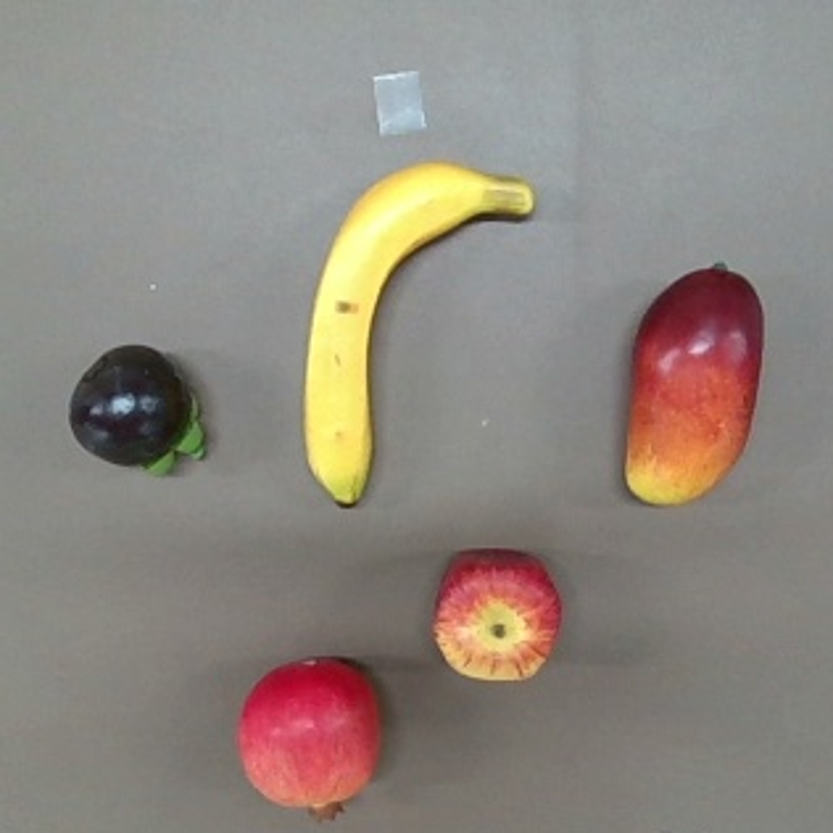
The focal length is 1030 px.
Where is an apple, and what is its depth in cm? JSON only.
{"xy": [494, 615], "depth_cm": 51.4}
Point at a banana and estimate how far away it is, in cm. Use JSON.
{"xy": [365, 307], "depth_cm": 51.3}
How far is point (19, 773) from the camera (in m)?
0.607
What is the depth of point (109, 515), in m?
0.575
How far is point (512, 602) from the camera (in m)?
0.514
